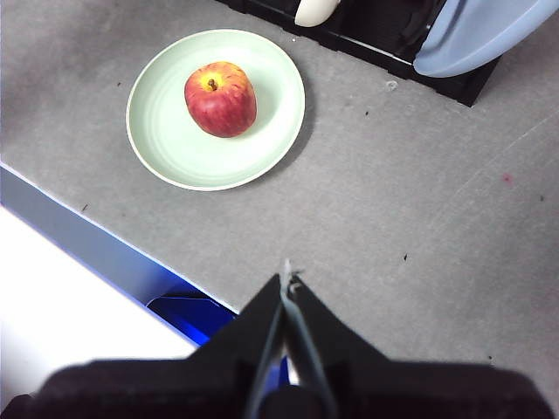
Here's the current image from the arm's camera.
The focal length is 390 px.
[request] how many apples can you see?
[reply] just one
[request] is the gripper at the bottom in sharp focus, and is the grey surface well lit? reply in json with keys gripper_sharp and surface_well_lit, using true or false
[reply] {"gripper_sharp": false, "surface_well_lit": true}
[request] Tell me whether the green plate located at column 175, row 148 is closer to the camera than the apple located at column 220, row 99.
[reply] no
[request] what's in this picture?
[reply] a red and yellow apple sits on a pale green plate on a grey surface, with part of a black rack holding a blue dish at the top and a dark gripper at the bottom.
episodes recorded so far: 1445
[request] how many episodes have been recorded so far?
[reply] 1445 episodes have been recorded so far.
